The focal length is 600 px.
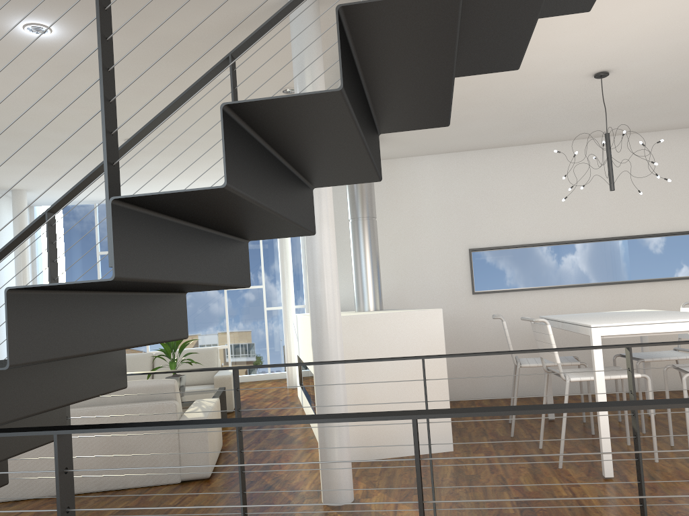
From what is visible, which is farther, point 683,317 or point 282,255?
point 282,255

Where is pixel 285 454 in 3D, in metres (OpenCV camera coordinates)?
(-0.37, 1.13, 3.72)

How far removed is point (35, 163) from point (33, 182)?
0.82 metres

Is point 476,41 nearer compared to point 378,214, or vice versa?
point 476,41

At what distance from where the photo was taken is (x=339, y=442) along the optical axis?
8.95 feet

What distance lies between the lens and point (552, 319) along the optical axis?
378 centimetres

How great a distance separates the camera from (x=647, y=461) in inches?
120

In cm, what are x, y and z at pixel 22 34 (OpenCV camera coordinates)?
(-165, -122, 305)

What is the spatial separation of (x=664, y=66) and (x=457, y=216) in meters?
2.10

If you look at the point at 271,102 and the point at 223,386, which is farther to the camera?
the point at 223,386

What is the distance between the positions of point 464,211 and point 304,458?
2.74 metres

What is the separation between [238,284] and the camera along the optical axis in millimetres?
1983

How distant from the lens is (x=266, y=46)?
11.1 ft

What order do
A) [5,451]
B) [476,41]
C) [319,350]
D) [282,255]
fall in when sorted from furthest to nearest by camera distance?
[282,255] > [319,350] > [5,451] > [476,41]

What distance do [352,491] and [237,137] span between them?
2.00 meters

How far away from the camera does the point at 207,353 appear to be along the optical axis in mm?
5964

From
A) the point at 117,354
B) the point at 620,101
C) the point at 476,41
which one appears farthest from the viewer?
the point at 620,101

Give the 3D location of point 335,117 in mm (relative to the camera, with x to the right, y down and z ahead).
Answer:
(-20, -346, 1319)

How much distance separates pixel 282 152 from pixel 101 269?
21.9ft

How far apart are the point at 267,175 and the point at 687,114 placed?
4.38 m

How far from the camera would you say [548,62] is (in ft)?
11.1

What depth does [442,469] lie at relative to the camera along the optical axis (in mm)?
3154

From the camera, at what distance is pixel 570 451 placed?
334 cm
